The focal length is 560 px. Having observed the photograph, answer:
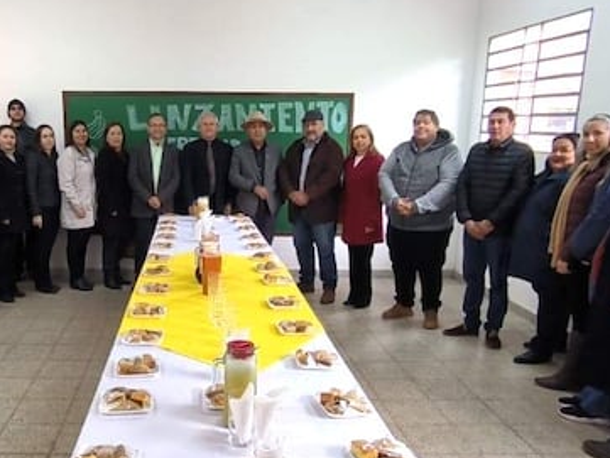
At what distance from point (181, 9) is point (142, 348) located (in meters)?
4.24

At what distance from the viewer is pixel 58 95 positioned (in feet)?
16.5

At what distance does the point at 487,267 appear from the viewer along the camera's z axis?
454 cm

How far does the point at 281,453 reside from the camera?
103cm

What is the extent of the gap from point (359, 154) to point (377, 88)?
1378 mm

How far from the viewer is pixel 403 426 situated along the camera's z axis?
2905mm

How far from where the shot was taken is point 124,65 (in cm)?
516

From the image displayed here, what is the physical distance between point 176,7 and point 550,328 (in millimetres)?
4018

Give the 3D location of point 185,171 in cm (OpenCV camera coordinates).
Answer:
(-110, -52, 500)

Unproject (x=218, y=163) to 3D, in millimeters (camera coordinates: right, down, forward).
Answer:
(-796, -594, 5042)

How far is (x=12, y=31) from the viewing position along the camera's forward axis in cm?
484

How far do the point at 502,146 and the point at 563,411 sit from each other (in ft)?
5.44

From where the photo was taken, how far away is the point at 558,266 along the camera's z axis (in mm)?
3490

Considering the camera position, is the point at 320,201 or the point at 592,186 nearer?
the point at 592,186

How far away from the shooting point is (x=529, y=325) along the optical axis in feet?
15.5

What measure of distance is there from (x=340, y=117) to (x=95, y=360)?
11.3ft

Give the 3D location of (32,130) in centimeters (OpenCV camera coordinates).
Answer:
(-252, -92, 486)

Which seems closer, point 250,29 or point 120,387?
point 120,387

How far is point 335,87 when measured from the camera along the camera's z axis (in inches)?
223

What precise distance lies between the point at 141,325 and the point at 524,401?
229 cm

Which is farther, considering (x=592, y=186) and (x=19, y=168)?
(x=19, y=168)

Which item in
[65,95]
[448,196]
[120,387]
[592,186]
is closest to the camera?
[120,387]

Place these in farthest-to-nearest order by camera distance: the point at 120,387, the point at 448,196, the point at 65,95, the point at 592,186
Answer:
the point at 65,95 → the point at 448,196 → the point at 592,186 → the point at 120,387
